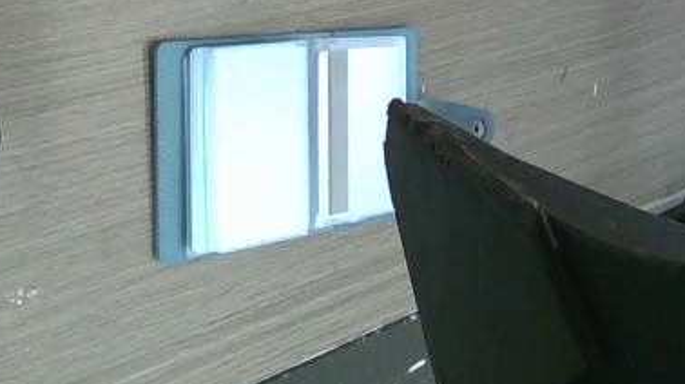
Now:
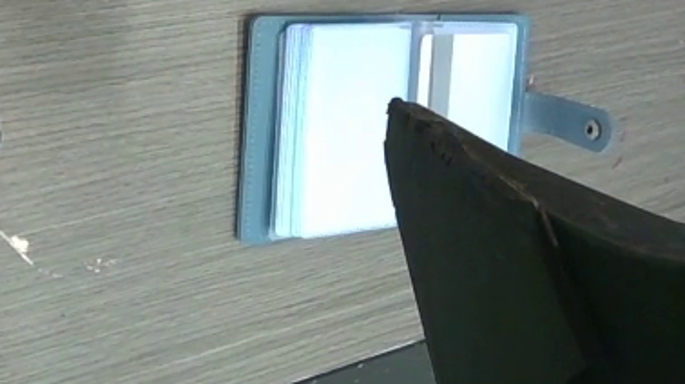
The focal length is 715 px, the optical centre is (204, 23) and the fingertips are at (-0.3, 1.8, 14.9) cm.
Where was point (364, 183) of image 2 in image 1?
[278, 195]
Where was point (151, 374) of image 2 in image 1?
out of view
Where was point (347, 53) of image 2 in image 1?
[249, 72]
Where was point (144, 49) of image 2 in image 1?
[53, 81]
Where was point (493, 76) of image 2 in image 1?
[387, 87]
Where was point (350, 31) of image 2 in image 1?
[251, 52]
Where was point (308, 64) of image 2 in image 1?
[213, 85]
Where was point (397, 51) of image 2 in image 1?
[296, 68]
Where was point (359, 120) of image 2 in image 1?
[267, 135]
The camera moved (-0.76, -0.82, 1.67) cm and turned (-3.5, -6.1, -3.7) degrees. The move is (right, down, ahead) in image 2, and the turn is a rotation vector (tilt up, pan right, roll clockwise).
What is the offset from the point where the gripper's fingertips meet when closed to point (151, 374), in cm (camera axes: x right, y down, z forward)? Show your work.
Match in image 1: out of view, so can't triangulate
Depth ≈ 31.2 cm
Right of the camera = (x - centre x) × depth / focal length = (151 - 204) × 31.2 / 715 = -2.3 cm
Down from the camera = (y - centre y) × depth / focal length = (374 - 23) × 31.2 / 715 = 15.3 cm
Offset = (right, down, depth) - fingertips = (-2.3, 15.3, 31.2) - (-0.3, 1.8, 14.9) = (-2.0, 13.5, 16.3) cm
Between the fingers? no
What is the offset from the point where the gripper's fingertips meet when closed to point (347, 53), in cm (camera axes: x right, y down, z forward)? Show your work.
Match in image 1: (249, 72)
Lens distortion: small
Without the rotation = (249, 72) rotated by (3.5, 6.1, 3.7) degrees = (324, 34)
Shift in x = 324 - 347 = -23 px
Pixels from centre = 324 - 204 = 120 px
Depth = (focal length × move right - pixels from centre × move ahead) / shift = (715 × (-0.76) - 120 × 1.67) / (-23) = (-543.4 - 200.4) / (-23) = -743.8 / (-23) = 32.3 cm
Right of the camera = (x - centre x) × depth / focal length = (347 - 204) × 32.3 / 715 = 6.5 cm
Down from the camera = (y - centre y) × depth / focal length = (53 - 23) × 32.3 / 715 = 1.4 cm
Offset = (right, down, depth) - fingertips = (6.5, 1.4, 32.3) - (-0.3, 1.8, 14.9) = (6.8, -0.4, 17.4) cm
Between the fingers? no
